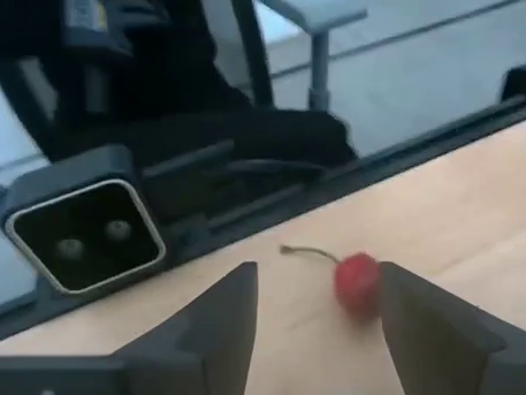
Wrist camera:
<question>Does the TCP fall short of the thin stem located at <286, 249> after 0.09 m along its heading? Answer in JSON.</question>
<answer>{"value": false}</answer>
